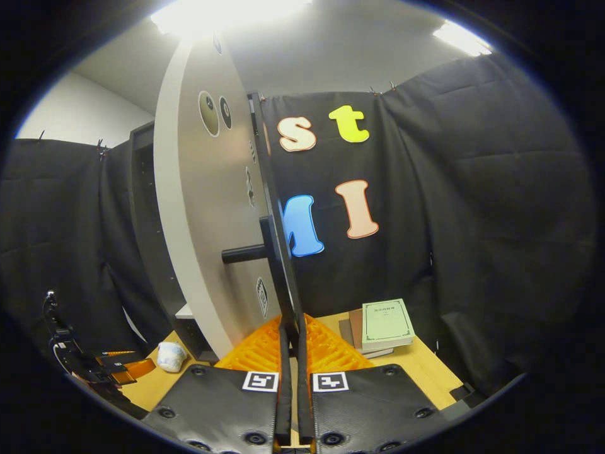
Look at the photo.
1. Work out whether pixel (299, 87) or pixel (363, 308) is the more distant one.
Pixel (299, 87)
2. Which object lies further away from the lens, pixel (330, 286) or pixel (207, 331)?
Pixel (330, 286)
3. Say the depth of pixel (138, 329).
0.757 m
4. How much is the distance from pixel (207, 331) to pixel (138, 329)?
1.315 m
5. Checking: how far is pixel (297, 203) from my camera right now?
0.894 m
6. Tell me the distance from the viewpoint to pixel (415, 172).
0.845 m
